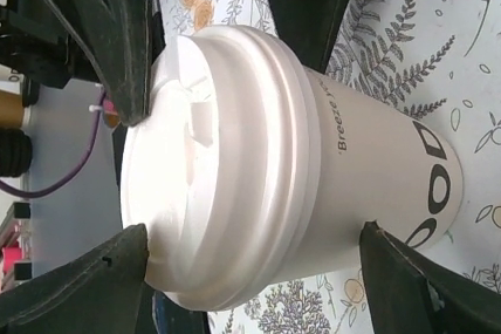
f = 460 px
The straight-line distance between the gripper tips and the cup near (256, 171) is 38 mm.
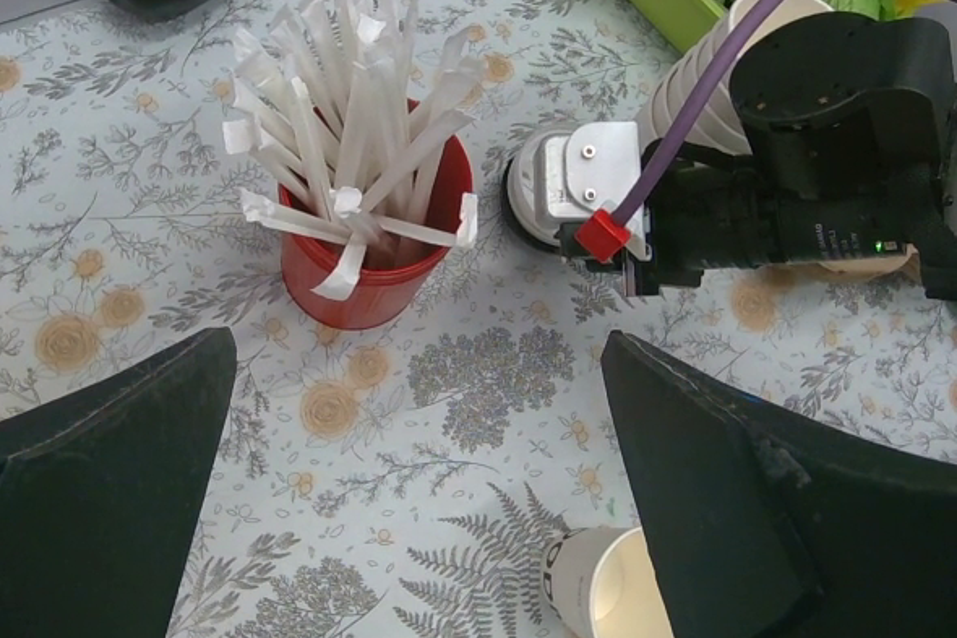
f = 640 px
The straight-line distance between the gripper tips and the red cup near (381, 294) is 221 mm.
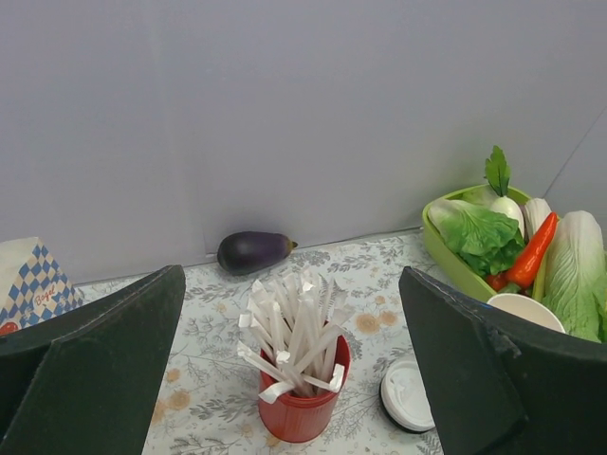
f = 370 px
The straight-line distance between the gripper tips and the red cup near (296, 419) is 345 mm.
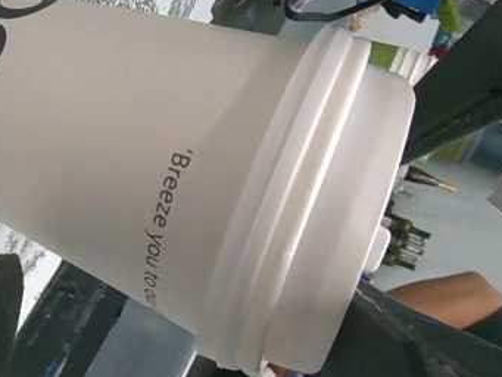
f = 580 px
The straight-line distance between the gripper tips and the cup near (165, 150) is 40 mm.
